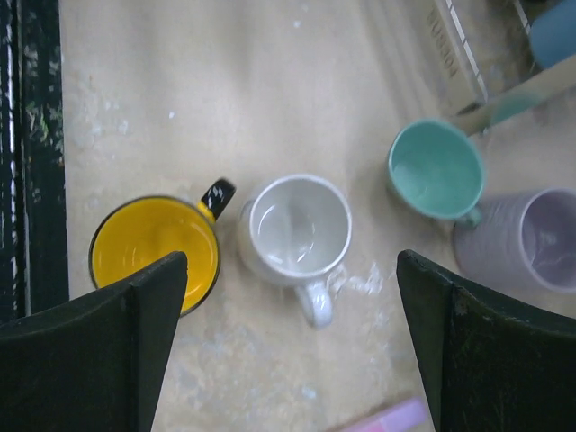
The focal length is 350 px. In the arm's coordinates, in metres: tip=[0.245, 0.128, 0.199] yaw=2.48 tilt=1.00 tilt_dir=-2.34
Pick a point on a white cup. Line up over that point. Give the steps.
White cup: at (297, 229)
Where the gripper would land: (268, 256)
Error right in the picture ≈ 0.036 m
Error up in the picture ≈ 0.025 m
Picture right, in the arm's axes = (cos(yaw), sin(yaw)) = (cos(2.48), sin(2.48)) = (-0.789, 0.614)
Picture up, in the arm's axes = (-sin(yaw), cos(yaw)) = (-0.614, -0.789)
Move = error right · picture right + error up · picture up = 0.036 · (-0.789, 0.614) + 0.025 · (-0.614, -0.789) = (-0.044, 0.002) m
Target = tip + move = (0.245, 0.128) + (-0.044, 0.002) = (0.201, 0.130) m
Distance to move = √((-0.044)² + 0.002²) = 0.044 m
Lined up to begin with (within 0.02 m)? 0.044 ≥ 0.02, so no
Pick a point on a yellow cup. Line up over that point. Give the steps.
Yellow cup: at (149, 248)
Where the gripper would land: (268, 256)
Error right in the picture ≈ -0.096 m
Error up in the picture ≈ 0.006 m
Picture right, in the arm's axes = (cos(yaw), sin(yaw)) = (cos(2.48), sin(2.48)) = (-0.789, 0.614)
Picture up, in the arm's axes = (-sin(yaw), cos(yaw)) = (-0.614, -0.789)
Move = error right · picture right + error up · picture up = -0.096 · (-0.789, 0.614) + 0.006 · (-0.614, -0.789) = (0.072, -0.064) m
Target = tip + move = (0.245, 0.128) + (0.072, -0.064) = (0.317, 0.064) m
Distance to move = √(0.072² + (-0.064)²) = 0.096 m
Lined up to begin with (within 0.02 m)? 0.096 ≥ 0.02, so no
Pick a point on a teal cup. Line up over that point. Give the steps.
Teal cup: at (435, 169)
Where the gripper would land: (268, 256)
Error right in the picture ≈ 0.175 m
Error up in the picture ≈ 0.086 m
Picture right, in the arm's axes = (cos(yaw), sin(yaw)) = (cos(2.48), sin(2.48)) = (-0.789, 0.614)
Picture up, in the arm's axes = (-sin(yaw), cos(yaw)) = (-0.614, -0.789)
Move = error right · picture right + error up · picture up = 0.175 · (-0.789, 0.614) + 0.086 · (-0.614, -0.789) = (-0.191, 0.040) m
Target = tip + move = (0.245, 0.128) + (-0.191, 0.040) = (0.054, 0.168) m
Distance to move = √((-0.191)² + 0.040²) = 0.195 m
Lined up to begin with (within 0.02 m)? 0.195 ≥ 0.02, so no
